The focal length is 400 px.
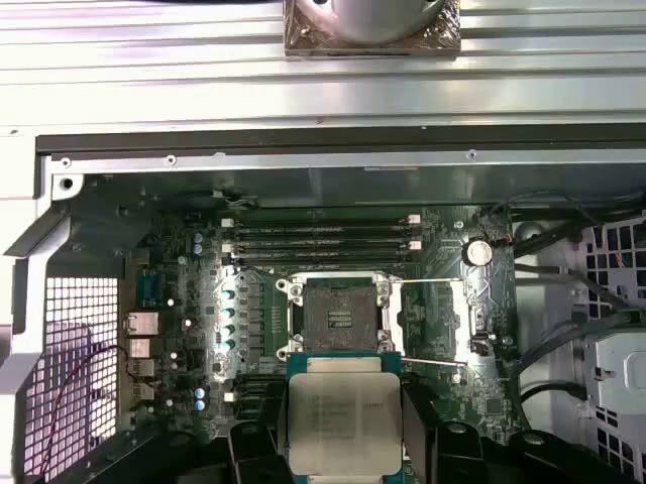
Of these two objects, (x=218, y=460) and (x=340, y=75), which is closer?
(x=218, y=460)

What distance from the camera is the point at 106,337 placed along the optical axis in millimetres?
279

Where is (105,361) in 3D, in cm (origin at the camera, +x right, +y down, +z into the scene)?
(-15.0, 8.0, 27.7)

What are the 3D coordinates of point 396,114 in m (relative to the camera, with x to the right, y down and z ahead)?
(0.035, -0.061, 0.185)

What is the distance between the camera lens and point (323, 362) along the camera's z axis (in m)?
0.156

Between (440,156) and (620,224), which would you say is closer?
(440,156)

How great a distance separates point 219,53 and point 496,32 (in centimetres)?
13.3

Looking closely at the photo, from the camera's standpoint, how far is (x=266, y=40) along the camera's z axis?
19.1 centimetres

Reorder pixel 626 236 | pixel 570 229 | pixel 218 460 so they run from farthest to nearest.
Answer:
pixel 570 229, pixel 626 236, pixel 218 460

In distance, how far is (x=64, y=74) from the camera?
0.192m

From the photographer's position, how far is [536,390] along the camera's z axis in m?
0.320

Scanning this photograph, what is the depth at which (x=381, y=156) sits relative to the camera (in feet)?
0.601

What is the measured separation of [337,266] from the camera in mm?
328

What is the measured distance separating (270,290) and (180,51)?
0.190 meters

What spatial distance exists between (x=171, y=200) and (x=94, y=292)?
8.2 centimetres

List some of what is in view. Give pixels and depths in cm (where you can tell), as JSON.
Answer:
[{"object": "cpu cover", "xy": [434, 317], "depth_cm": 32.4}, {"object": "thin wire lever", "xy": [434, 362]}]

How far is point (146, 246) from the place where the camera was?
1.029 feet

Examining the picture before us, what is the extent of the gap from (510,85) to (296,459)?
0.188 m
